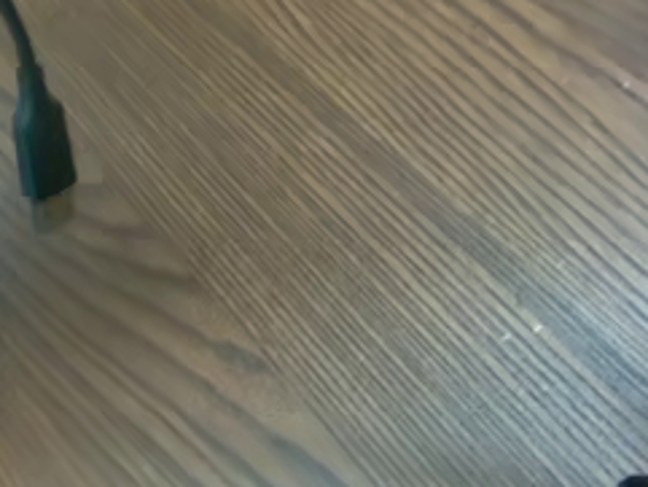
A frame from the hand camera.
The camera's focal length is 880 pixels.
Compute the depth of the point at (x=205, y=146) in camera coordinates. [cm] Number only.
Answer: 36.8
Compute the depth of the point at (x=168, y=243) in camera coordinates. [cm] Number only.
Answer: 36.6
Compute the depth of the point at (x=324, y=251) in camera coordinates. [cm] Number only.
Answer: 34.1
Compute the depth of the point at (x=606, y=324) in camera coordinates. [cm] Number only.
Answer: 30.1
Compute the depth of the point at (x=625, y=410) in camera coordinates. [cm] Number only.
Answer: 29.4
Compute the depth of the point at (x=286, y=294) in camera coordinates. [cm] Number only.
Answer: 34.2
